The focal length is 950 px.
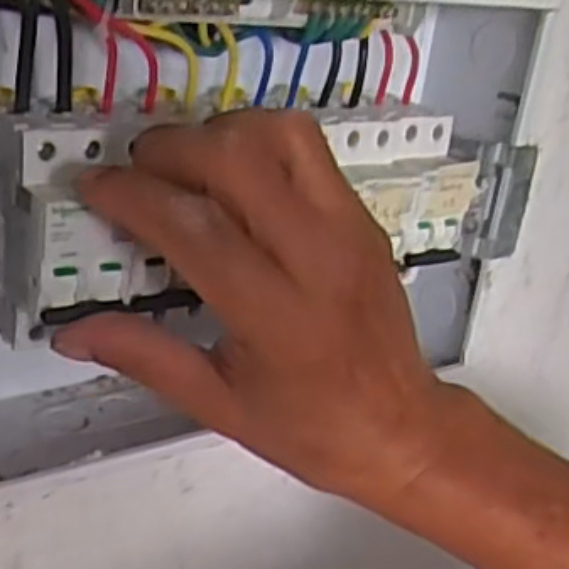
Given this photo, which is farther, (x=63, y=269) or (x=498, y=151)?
(x=498, y=151)

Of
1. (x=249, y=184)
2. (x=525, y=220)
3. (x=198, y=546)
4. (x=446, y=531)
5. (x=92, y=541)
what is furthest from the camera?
(x=525, y=220)

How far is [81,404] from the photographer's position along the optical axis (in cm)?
42.8

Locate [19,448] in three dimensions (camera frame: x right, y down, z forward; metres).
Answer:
(-0.110, 0.068, 0.387)

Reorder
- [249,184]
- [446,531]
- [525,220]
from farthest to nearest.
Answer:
[525,220] → [446,531] → [249,184]

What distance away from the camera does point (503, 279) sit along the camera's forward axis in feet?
1.66

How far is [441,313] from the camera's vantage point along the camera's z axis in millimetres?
523

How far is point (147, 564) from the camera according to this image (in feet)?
1.39

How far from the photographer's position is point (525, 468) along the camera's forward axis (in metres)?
0.35

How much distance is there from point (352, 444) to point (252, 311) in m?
0.06

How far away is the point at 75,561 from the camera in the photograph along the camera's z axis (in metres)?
0.39

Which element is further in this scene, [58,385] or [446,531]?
[58,385]

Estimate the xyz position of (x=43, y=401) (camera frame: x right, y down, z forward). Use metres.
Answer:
(-0.110, 0.053, 0.425)

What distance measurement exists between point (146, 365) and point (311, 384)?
0.202 feet

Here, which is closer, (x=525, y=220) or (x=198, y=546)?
(x=198, y=546)

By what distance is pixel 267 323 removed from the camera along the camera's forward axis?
30.2cm

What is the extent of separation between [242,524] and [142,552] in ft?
0.18

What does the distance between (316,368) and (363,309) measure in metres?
0.03

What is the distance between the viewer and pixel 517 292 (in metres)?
0.52

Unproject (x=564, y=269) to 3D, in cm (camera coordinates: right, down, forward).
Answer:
(15.3, -0.8, 53.3)

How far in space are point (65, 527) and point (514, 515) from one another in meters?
0.18

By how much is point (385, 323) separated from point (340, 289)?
33 millimetres

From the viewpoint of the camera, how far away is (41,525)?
36.9 centimetres
